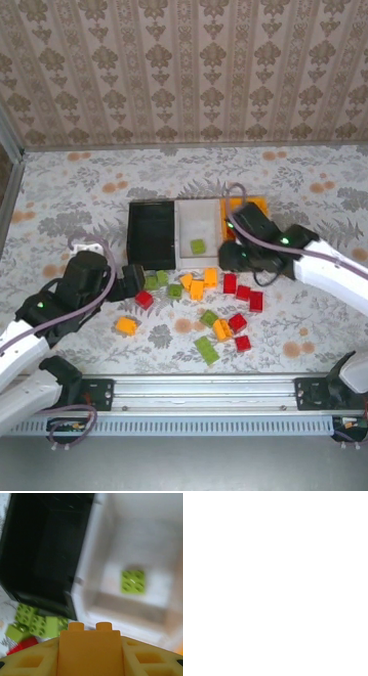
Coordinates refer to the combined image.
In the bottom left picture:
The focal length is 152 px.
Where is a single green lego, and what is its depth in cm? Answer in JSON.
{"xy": [133, 581], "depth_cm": 20.1}
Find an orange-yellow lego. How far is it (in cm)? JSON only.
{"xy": [90, 645], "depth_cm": 7.7}
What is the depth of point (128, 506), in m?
0.200
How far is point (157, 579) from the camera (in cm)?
21.2
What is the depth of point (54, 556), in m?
0.260
